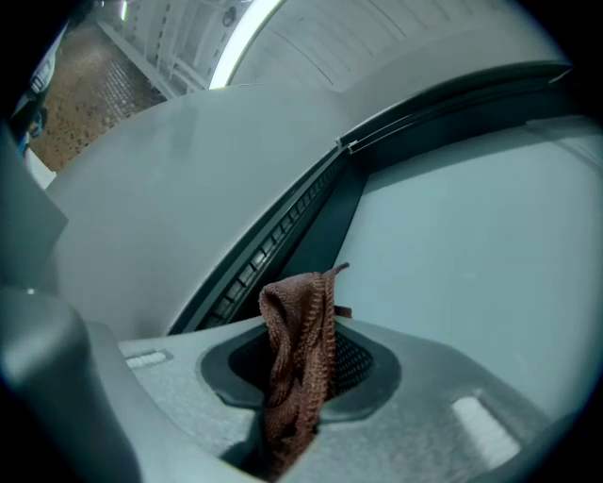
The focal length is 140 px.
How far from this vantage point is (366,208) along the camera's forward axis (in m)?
0.222

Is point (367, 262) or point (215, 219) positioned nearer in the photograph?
point (367, 262)

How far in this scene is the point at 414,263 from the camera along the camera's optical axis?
107 mm

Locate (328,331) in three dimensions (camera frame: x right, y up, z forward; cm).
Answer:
(1.5, -5.5, 7.7)

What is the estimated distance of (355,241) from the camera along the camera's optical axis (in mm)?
182

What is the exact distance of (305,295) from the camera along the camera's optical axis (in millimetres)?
83

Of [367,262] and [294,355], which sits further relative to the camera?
[367,262]

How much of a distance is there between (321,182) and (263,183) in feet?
0.352

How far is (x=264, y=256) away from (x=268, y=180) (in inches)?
6.92

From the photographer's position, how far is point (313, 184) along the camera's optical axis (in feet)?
0.557

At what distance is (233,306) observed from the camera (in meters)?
0.094

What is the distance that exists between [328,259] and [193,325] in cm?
14.9

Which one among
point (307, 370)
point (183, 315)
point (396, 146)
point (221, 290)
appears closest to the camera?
point (307, 370)

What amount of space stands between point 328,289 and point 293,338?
0.037 m

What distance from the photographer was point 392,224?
0.520 ft

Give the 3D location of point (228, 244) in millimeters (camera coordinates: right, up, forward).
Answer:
(-102, -5, 183)

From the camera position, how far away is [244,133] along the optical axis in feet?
0.719
